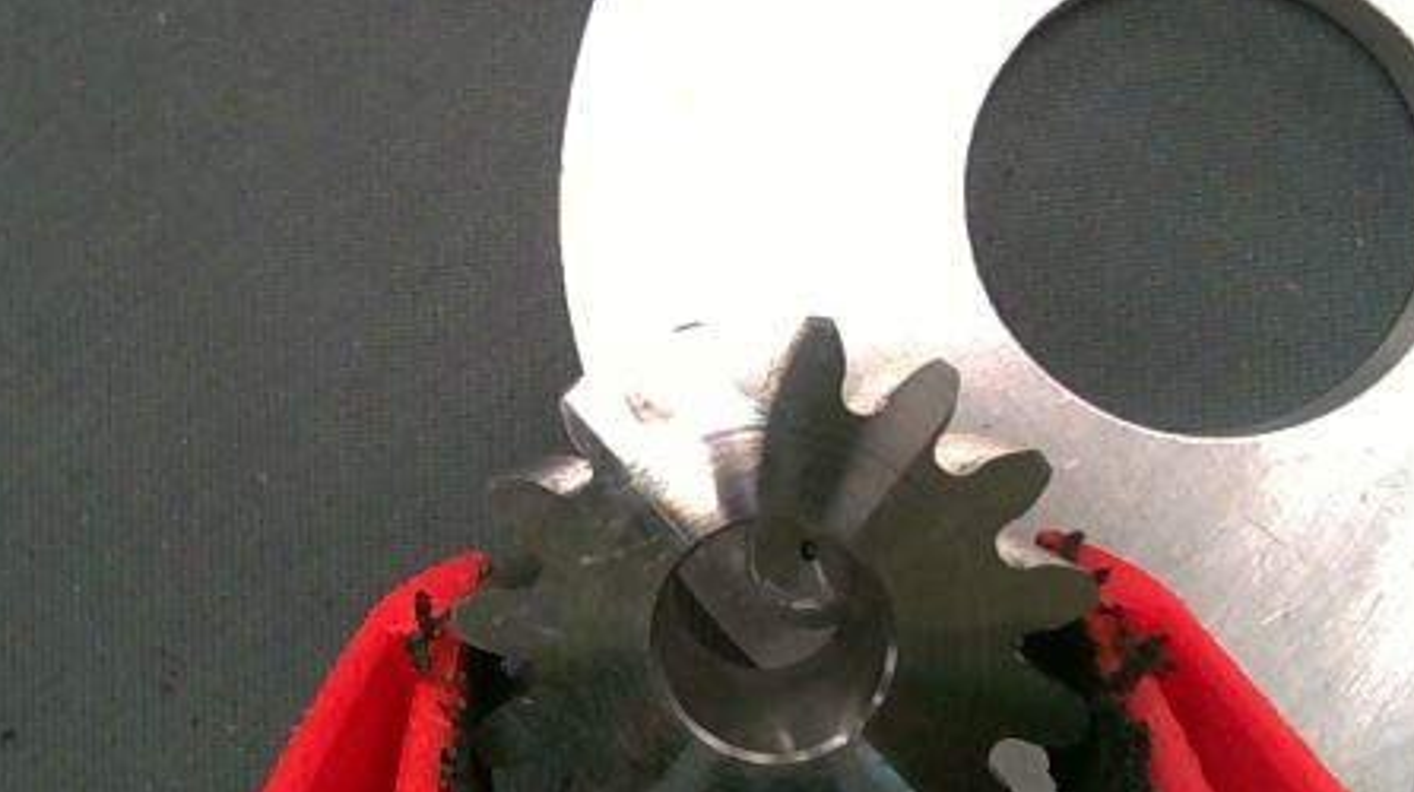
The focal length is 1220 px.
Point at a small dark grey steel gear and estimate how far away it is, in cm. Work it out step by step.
Position in the image: (822, 638)
Edge pixels: (486, 729), (1080, 570)
Apparent span = sqrt((1080 - 486)^2 + (729 - 570)^2) = 615 px
Real span: about 4.1 cm
Depth = focal length * real span / apparent span = 1220 * 4.1 / 615 = 8.1 cm
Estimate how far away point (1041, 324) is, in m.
0.135
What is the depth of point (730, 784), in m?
0.079
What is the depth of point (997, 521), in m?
0.081
